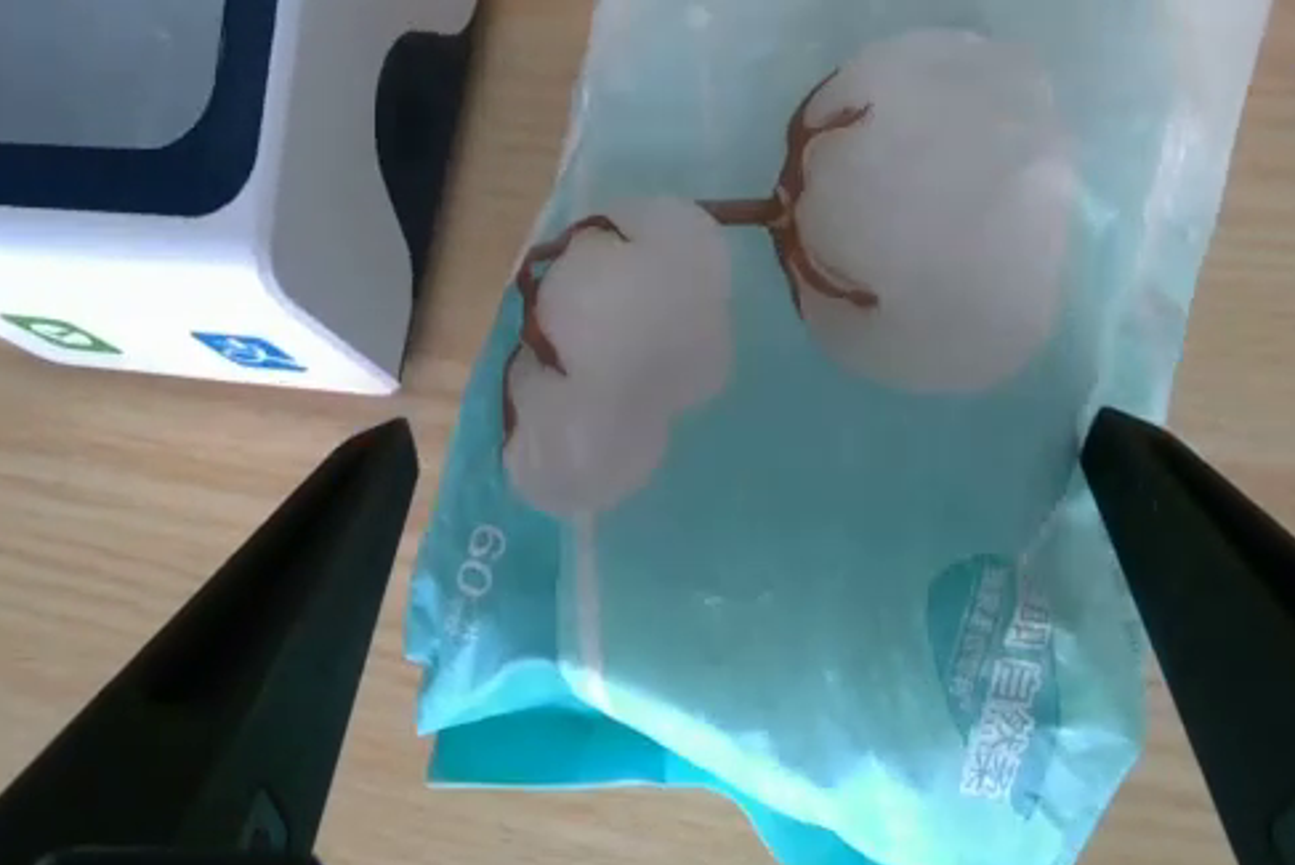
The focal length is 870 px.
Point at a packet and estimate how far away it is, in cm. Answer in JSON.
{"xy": [828, 480], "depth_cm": 11.7}
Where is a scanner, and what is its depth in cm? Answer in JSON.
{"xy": [83, 161], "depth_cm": 14.3}
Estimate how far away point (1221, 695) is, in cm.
8.9
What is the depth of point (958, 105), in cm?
12.0
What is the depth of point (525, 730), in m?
0.138
